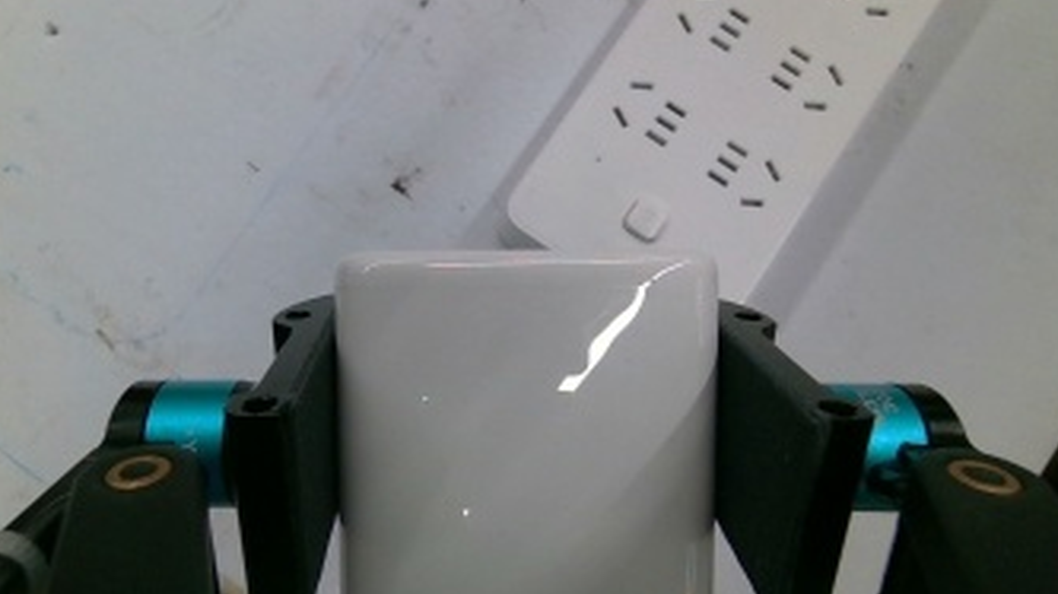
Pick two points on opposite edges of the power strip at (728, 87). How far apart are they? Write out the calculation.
True size ≈ 8.4 cm
Edge pixels: (634, 26), (837, 157)
Apparent size = sqrt((837 - 634)^2 + (157 - 26)^2) = 242 px
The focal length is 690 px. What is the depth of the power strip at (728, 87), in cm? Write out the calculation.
Distance from the camera = focal length * true size / apparent size = 690 * 8.4 / 242 = 24.0 cm
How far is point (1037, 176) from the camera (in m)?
0.265
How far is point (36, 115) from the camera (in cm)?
27.3
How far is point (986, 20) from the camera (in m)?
0.271
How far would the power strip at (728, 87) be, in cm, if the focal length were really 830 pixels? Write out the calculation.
Distance from the camera = focal length * true size / apparent size = 830 * 8.4 / 242 = 28.8 cm
